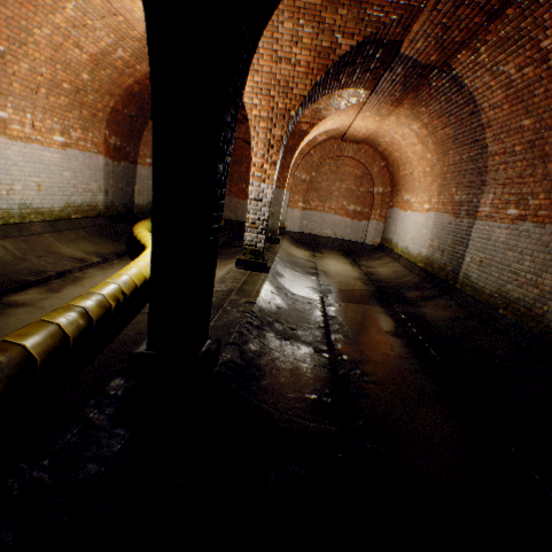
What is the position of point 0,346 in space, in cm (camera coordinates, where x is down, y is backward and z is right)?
(53, -278, -204)

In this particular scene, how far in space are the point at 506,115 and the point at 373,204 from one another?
1046 centimetres

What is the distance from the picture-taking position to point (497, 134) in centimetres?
716

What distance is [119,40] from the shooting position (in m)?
8.39

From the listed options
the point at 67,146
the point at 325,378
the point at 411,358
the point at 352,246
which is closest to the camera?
the point at 325,378

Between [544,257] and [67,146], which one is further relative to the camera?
[67,146]

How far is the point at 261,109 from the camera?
713 centimetres

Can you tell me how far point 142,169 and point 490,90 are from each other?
1073cm

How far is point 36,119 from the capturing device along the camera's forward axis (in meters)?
7.99

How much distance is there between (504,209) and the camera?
7066 millimetres

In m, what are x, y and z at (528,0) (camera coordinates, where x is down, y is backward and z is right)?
(-3.27, -4.57, 3.04)

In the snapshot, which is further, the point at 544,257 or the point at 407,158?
the point at 407,158

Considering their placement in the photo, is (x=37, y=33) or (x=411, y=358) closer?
(x=411, y=358)

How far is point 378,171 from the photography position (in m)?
16.6

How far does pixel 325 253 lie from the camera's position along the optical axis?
642 inches

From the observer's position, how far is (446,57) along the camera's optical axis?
6.37 metres

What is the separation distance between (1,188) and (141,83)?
5028 mm

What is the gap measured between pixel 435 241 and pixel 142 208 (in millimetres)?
10055

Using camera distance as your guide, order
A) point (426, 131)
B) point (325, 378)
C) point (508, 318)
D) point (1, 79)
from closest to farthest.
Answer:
1. point (325, 378)
2. point (508, 318)
3. point (1, 79)
4. point (426, 131)

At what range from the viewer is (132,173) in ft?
41.4

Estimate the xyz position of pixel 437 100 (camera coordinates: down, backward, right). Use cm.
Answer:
(-386, -839, 363)

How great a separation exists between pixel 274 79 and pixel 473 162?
16.0 ft

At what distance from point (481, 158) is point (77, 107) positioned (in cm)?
922
